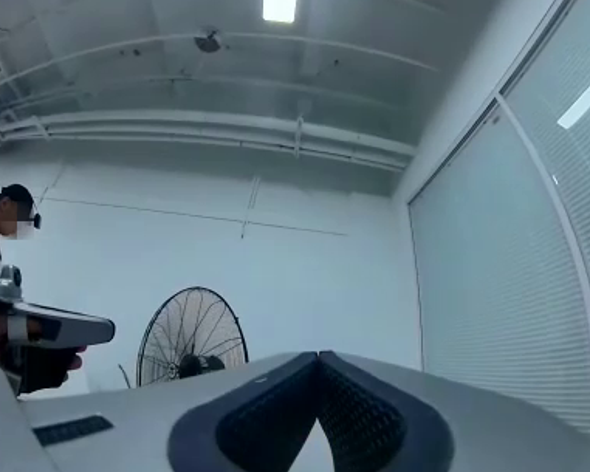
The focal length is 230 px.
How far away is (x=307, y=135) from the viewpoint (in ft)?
6.230

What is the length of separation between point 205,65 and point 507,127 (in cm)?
299.4

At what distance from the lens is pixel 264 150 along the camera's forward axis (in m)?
2.511

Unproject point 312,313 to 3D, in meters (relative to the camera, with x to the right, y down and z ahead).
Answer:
(0.123, 0.587, 1.722)

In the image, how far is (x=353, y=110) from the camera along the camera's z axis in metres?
2.457

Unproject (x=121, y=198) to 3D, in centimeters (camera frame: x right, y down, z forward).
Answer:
(-176.4, -37.1, 212.0)

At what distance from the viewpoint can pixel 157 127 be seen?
1.923m

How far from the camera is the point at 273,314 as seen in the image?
171.4 centimetres

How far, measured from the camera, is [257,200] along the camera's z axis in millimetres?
2212

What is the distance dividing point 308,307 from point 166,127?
2004 millimetres

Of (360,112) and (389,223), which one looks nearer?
(389,223)

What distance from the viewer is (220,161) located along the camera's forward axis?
2404 millimetres

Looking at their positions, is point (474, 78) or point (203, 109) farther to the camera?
point (203, 109)

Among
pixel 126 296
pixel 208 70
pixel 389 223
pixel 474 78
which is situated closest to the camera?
pixel 474 78

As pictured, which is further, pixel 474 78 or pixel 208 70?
pixel 208 70

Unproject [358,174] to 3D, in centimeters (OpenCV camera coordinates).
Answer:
(68.9, -68.5, 246.0)

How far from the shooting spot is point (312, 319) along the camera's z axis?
1698mm

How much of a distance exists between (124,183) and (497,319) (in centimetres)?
321.0

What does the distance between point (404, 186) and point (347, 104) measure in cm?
121.1

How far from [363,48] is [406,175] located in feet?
3.723

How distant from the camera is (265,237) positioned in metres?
2.032

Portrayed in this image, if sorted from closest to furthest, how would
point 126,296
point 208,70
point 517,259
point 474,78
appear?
point 517,259 < point 474,78 < point 126,296 < point 208,70

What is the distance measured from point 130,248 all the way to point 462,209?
2.576m
